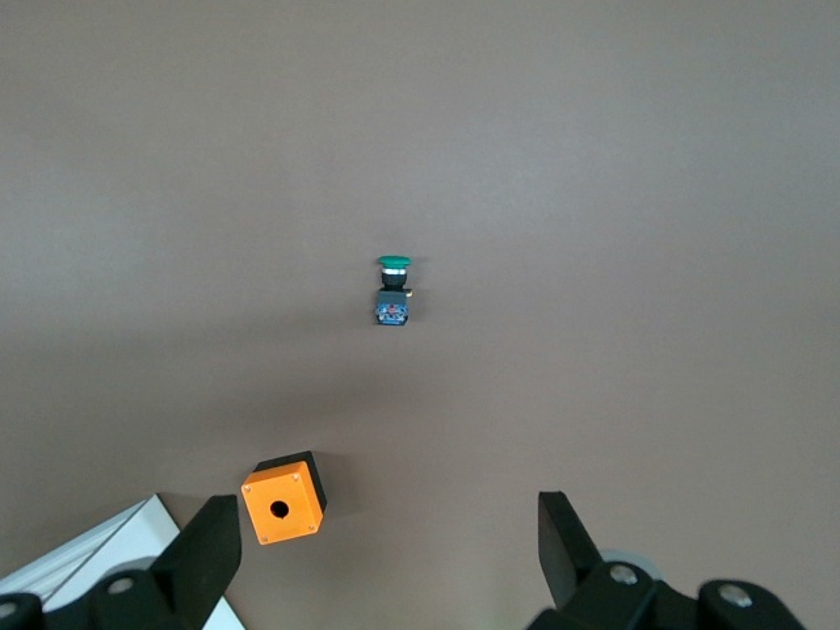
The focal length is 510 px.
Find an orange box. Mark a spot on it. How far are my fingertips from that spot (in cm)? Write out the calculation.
Where the fingertips would meet: at (389, 502), depth: about 16.4 cm
Orange box: at (284, 495), depth: about 59.2 cm
Forward = object depth - fingertip depth = 59.2 - 16.4 = 42.8 cm
Right of the fingertips: about -15.2 cm
Down from the fingertips: about 14.9 cm
Total distance = sqrt(forward^2 + right^2 + down^2) = sqrt(42.8^2 + (-15.2)^2 + 14.9^2) = 47.8 cm
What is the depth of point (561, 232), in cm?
59.6
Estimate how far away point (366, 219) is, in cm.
59.7
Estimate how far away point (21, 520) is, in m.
0.666
